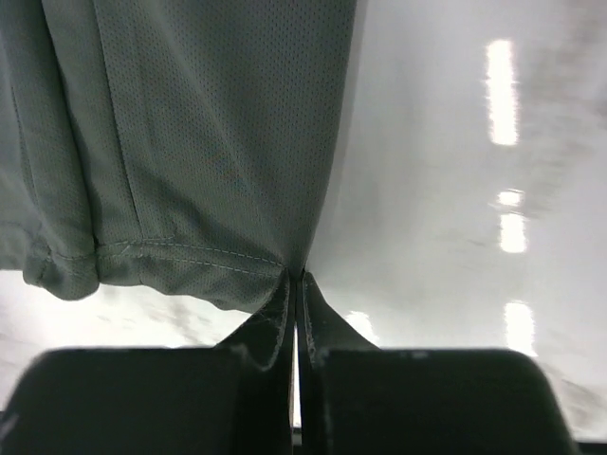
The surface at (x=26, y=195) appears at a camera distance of 7 inches.
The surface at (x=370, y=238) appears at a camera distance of 5 inches.
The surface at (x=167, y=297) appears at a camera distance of 7 inches.
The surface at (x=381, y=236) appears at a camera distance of 5 inches.
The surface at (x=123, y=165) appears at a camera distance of 6 inches.
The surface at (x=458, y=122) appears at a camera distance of 4 inches.
